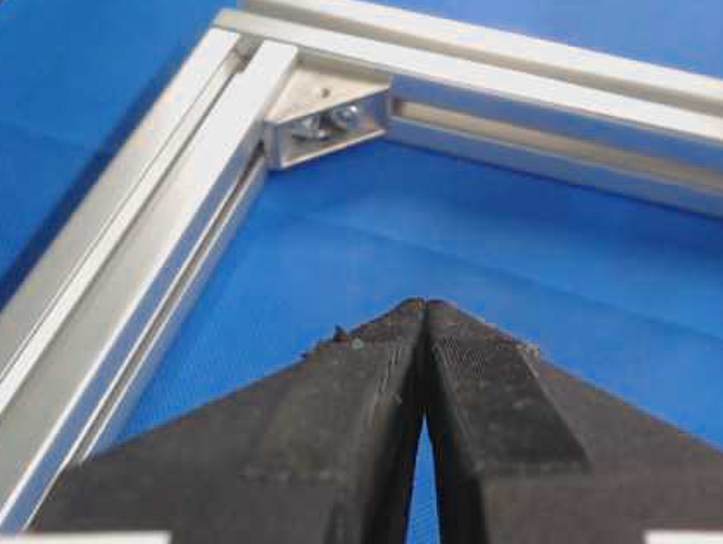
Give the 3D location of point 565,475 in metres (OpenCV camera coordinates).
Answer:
(0.014, 0.014, 0.074)

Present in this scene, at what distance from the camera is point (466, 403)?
3.81 inches

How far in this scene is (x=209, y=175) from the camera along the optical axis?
0.300 m

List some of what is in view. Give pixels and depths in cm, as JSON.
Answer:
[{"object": "corner bracket", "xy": [321, 125], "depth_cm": 33.5}]

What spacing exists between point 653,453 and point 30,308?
0.216 meters

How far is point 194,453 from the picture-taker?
8.1cm

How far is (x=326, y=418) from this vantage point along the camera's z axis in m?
0.090

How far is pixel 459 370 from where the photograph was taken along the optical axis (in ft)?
0.362

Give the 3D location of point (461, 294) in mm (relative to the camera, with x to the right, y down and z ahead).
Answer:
(28, 6, 303)

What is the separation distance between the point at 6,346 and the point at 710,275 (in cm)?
18.9

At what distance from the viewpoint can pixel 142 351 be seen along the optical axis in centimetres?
27.9

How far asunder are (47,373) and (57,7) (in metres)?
0.180

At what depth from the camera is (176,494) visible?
0.073 metres

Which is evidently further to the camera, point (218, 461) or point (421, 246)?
point (421, 246)

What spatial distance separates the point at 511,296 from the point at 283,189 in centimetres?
7.7

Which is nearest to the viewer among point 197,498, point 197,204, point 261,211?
point 197,498

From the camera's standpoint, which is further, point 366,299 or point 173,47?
point 173,47

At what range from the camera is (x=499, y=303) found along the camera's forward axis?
30.0 centimetres
